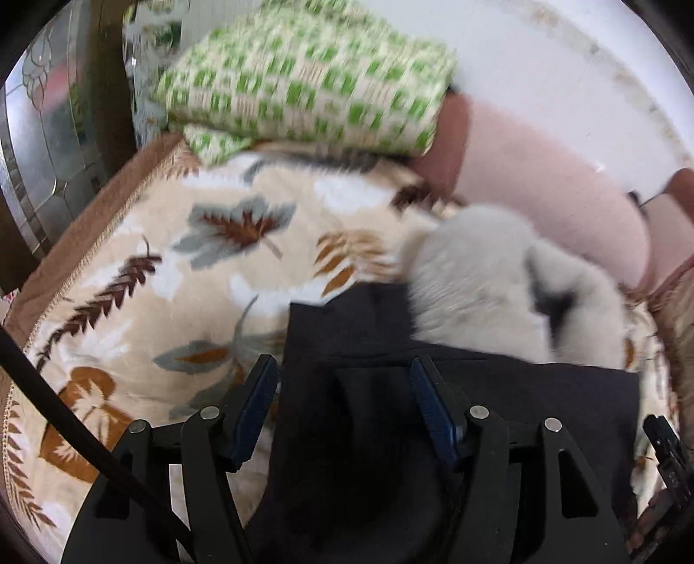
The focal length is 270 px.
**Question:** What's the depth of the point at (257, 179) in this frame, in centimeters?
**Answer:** Looks like 35.7 cm.

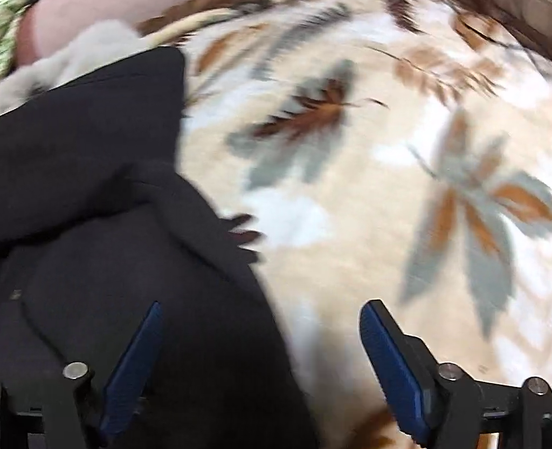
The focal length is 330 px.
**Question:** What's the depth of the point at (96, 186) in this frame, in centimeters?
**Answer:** Looks like 23.0 cm.

